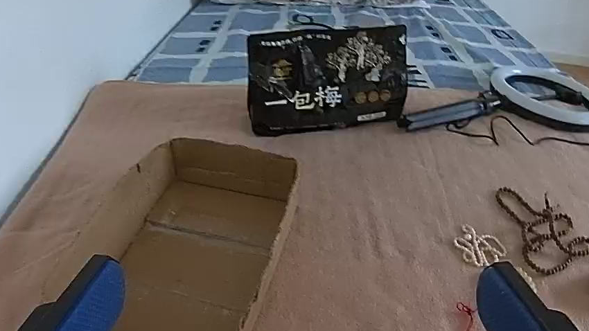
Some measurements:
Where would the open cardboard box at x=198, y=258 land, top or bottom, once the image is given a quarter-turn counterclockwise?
Bottom.

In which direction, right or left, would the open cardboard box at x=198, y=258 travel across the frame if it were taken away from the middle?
Left.

